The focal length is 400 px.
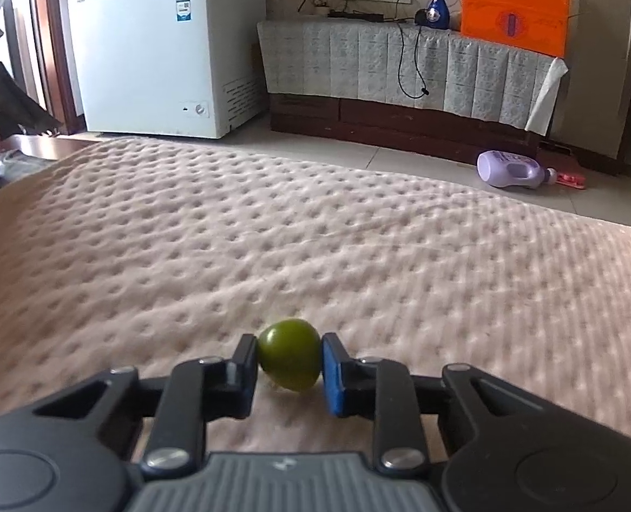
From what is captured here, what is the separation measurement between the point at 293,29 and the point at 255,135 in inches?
19.77

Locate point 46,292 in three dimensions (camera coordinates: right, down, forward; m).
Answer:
(-0.163, 0.024, 0.204)

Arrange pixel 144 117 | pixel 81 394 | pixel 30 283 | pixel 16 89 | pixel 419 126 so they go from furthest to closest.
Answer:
1. pixel 144 117
2. pixel 419 126
3. pixel 16 89
4. pixel 30 283
5. pixel 81 394

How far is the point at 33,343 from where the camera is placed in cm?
17.3

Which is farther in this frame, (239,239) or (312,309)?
(239,239)

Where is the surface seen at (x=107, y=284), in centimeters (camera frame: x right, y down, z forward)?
(-12.3, 1.7, 21.5)

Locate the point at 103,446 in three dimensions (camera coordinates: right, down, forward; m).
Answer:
(-0.034, 0.032, 0.054)

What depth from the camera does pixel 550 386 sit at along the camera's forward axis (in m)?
0.162

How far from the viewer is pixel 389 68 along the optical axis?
1.399 meters

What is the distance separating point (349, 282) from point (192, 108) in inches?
61.28

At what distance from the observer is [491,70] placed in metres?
1.251

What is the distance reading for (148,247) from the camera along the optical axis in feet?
0.821

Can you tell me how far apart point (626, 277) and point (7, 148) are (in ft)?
2.326

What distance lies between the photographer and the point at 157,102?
61.80 inches

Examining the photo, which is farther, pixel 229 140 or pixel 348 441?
pixel 229 140

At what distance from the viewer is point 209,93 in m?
1.484

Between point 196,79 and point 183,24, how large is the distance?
241 millimetres

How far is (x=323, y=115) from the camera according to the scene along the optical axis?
1.620 metres

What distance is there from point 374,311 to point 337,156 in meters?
1.375

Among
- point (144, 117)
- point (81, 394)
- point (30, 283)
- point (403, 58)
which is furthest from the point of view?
point (144, 117)

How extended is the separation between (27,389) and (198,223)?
6.27 inches

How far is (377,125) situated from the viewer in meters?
1.547

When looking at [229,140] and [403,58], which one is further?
[229,140]
